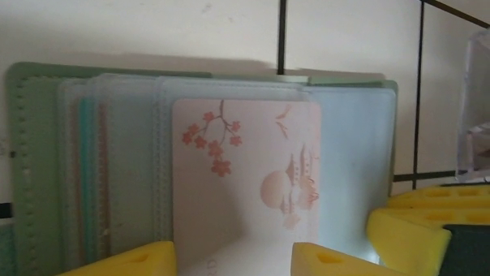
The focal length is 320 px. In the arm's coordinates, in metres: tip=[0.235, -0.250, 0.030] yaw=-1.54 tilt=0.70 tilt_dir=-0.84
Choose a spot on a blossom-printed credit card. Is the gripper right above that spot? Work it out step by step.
Blossom-printed credit card: at (247, 160)
Going straight down, the gripper lands at: (217, 247)
Error right in the image ≈ 0.010 m
Error up in the image ≈ 0.027 m
Image right, in the arm's axes = (cos(yaw), sin(yaw)) = (cos(-1.54), sin(-1.54)) = (0.031, -1.000)
Image up, in the arm's axes = (-sin(yaw), cos(yaw)) = (1.000, 0.031)
Move = error right × image right + error up × image up = 0.010 × (0.031, -1.000) + 0.027 × (1.000, 0.031) = (0.027, -0.009) m
New position = tip + move = (0.235, -0.250) + (0.027, -0.009) = (0.262, -0.259) m
Distance to move = √(0.027² + (-0.009)²) = 0.028 m
Lined up (within 0.02 m)? 0.028 ≥ 0.02, so no
